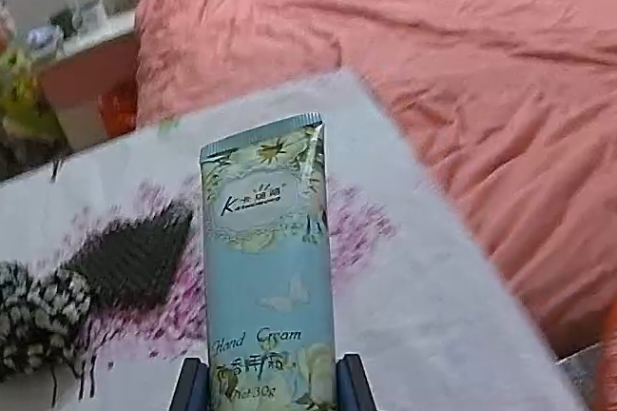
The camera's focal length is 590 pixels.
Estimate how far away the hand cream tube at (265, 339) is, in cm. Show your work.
Real span ≈ 2.4 cm
Edges: (208, 342), (332, 337)
Span in the image = sqrt((332 - 208)^2 + (342 - 337)^2) = 124 px
Distance from the camera = focal length * real span / span in the image = 590 * 2.4 / 124 = 11.4 cm
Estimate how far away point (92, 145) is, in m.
2.09
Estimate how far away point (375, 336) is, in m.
0.26
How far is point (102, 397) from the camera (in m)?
0.27
